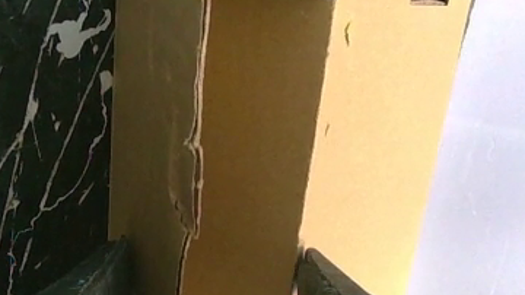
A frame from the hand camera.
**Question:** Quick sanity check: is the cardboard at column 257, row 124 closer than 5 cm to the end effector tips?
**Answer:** yes

